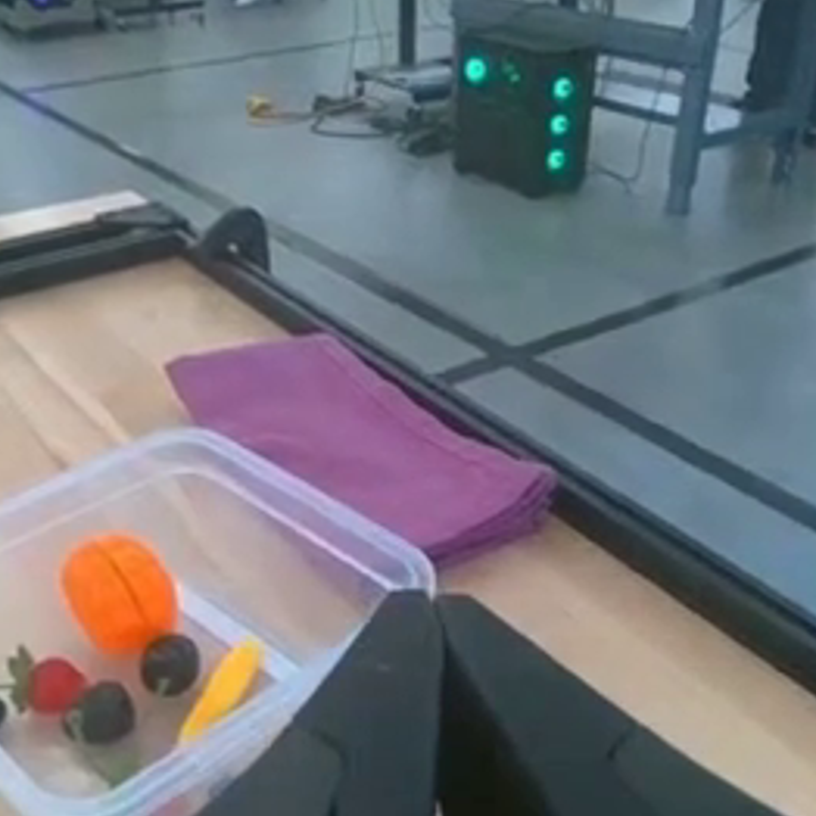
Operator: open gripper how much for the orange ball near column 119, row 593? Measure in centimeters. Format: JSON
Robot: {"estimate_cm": 4.0}
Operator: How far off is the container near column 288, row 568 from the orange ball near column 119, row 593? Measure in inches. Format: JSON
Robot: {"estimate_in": 3.3}
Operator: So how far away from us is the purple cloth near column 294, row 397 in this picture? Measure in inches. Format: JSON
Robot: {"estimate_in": 23.6}
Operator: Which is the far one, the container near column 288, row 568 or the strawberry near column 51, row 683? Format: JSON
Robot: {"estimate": "container"}
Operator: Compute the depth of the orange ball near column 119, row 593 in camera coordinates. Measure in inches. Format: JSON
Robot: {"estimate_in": 16.2}
